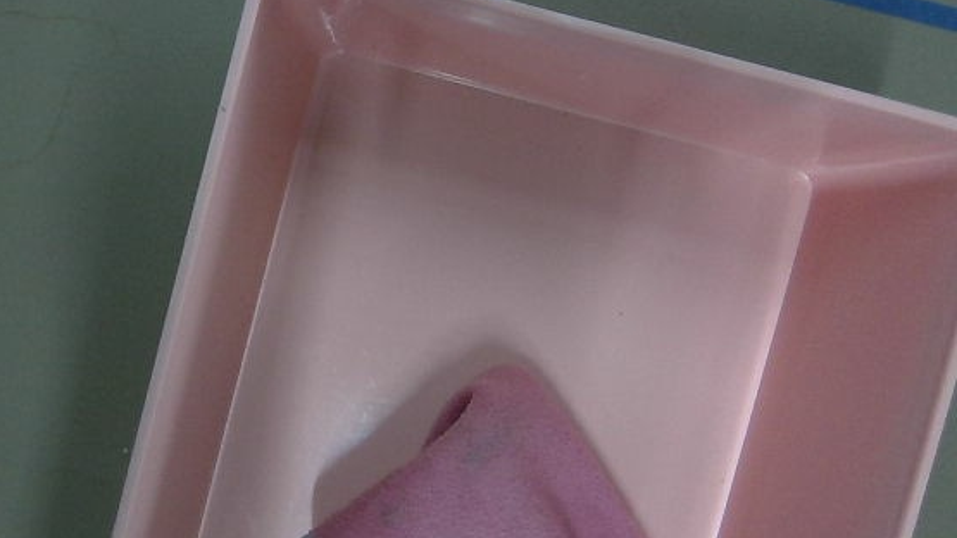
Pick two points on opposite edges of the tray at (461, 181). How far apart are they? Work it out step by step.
True span ≈ 24.3 cm
Edge pixels: (175, 293), (924, 480)
Span in the image = sqrt((924 - 175)^2 + (480 - 293)^2) = 772 px
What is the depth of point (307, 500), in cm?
35.4
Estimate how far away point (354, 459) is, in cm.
35.4
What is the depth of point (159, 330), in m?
0.352
